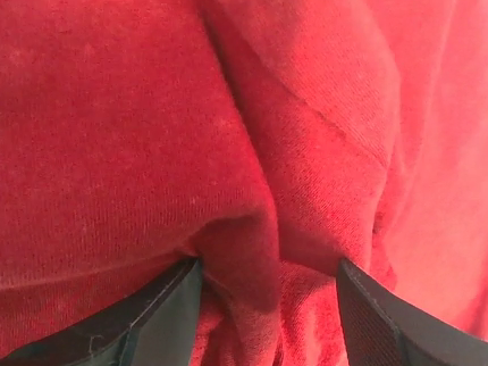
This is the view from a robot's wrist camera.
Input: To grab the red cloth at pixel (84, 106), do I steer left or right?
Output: With respect to the fingers, the red cloth at pixel (84, 106) is located on the left.
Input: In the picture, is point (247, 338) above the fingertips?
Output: No.
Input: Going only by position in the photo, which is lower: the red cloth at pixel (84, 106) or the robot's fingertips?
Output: The robot's fingertips are lower in the photo.
